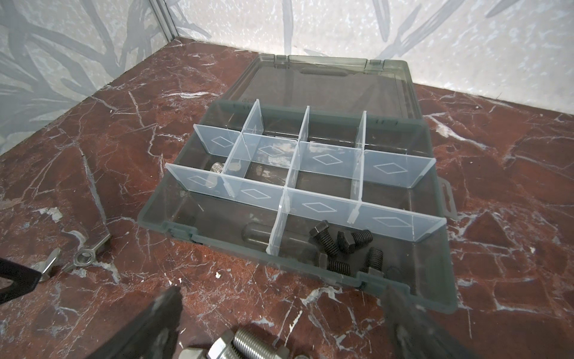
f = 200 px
The point at 64,76 nearer to the lens than the point at 211,218? Format: JSON

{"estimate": false}

Could you work out the distance between the case at 162,214 and the point at 211,218? In cm, please. Format: JSON

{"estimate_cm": 5.7}

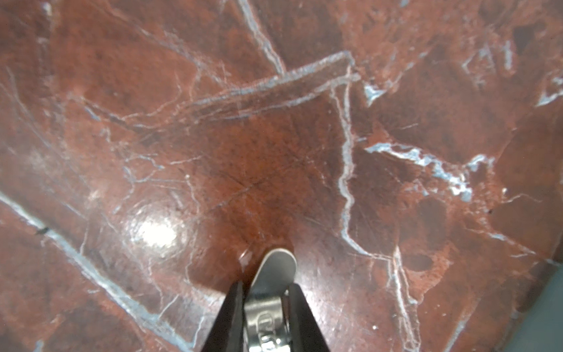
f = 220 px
The worktop at 160,111 nearer to the lens than the point at 527,334? Format: JSON

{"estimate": true}

Could you work out the distance between the worktop at 160,111 and the wing nut at 274,271? In cm, please. Format: JSON

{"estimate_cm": 7.4}

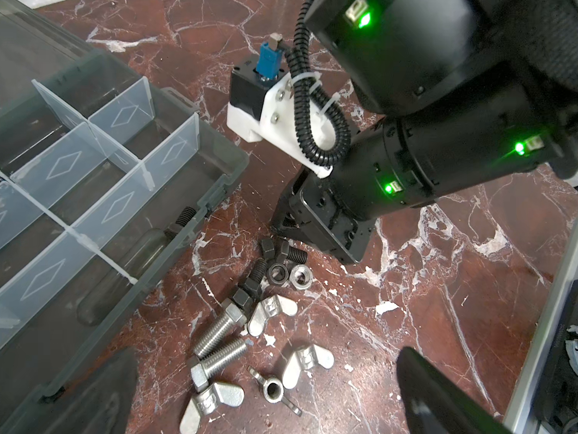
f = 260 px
The point at 318,123 nearer to the lens than the point at 17,1? Format: JSON

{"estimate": true}

Could you work out the distance between the point at 149,262 and the point at 229,301? In cm, please. Format: JSON

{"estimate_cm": 8.6}

